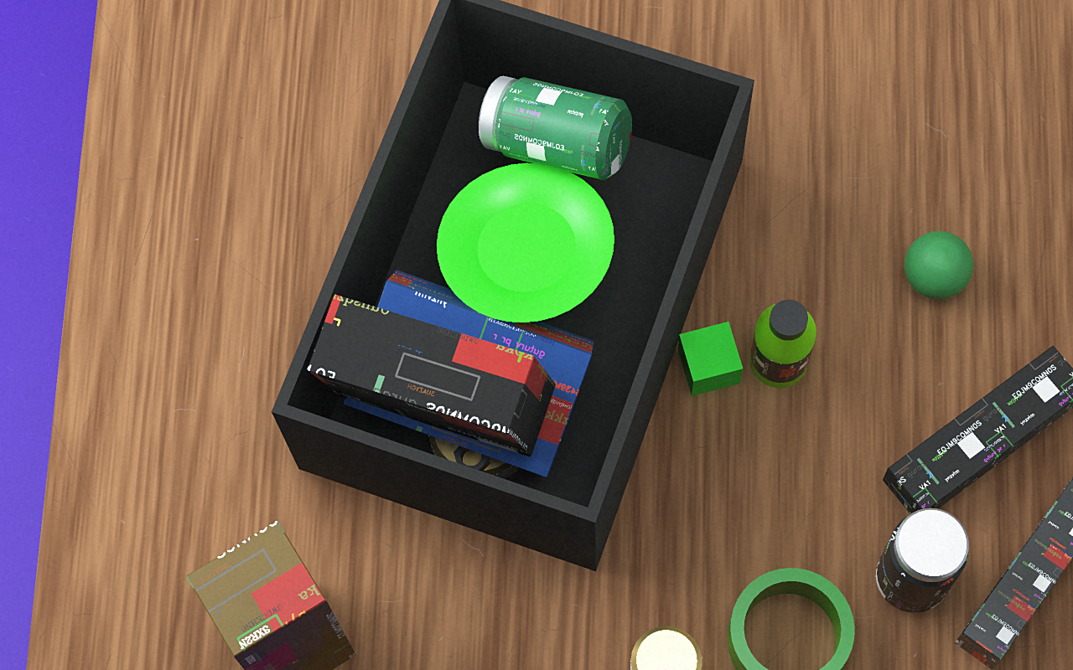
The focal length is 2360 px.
Prompt: Report the depth value at the box seen at <983, 434>.
Options: 1.90 metres | 3.68 metres
Response: 1.90 metres

Prompt: The ball seen at <939, 265> is less than 4.7 metres from camera, true?
Options: Yes | No
Response: Yes

Prompt: Less than 1 metre between the lens and point <353, 471>?
Options: Yes | No
Response: No

Prompt: What's the as-the-crow-flies distance from the box seen at <983, 434> to the ball seen at <939, 265>?
Options: 0.14 metres | 0.07 metres | 0.28 metres
Response: 0.14 metres

Prompt: How far from the camera would you say point <918, 554> is?
Options: 0.46 metres | 1.79 metres | 0.23 metres | 0.90 metres
Response: 1.79 metres

Prompt: Point <162, 542> — depth?
Options: 1.10 metres | 1.93 metres | 6.02 metres | 3.41 metres
Response: 1.93 metres

Prompt: Estimate depth: point <572, 305>.
Options: 1.83 metres | 3.13 metres | 5.34 metres
Response: 1.83 metres

